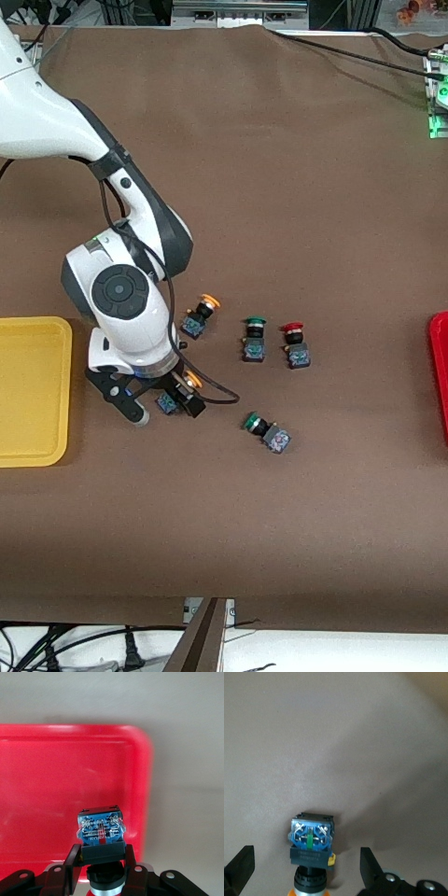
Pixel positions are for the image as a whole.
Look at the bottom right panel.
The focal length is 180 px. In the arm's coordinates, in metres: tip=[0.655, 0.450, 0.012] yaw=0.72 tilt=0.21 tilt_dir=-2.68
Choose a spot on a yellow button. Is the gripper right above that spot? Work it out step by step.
Yellow button: pixel (311, 840)
Spot straight below the gripper: (309, 850)
Offset right in the picture ≈ 0.007 m
Offset up in the picture ≈ 0.015 m
Picture right, in the arm's axes = (cos(yaw), sin(yaw)) = (cos(0.72), sin(0.72)) = (0.752, 0.659)
Picture up, in the arm's axes = (-sin(yaw), cos(yaw)) = (-0.659, 0.752)
Move = offset right × picture right + offset up × picture up = 0.007 × (0.752, 0.659) + 0.015 × (-0.659, 0.752) = (-0.005, 0.016) m
New position = tip + move = (0.655, 0.450) + (-0.005, 0.016) = (0.650, 0.466) m
Length of the move = √((-0.005)² + 0.016²) = 0.017 m
Lined up (within 0.02 m)? 0.017 < 0.02, so yes
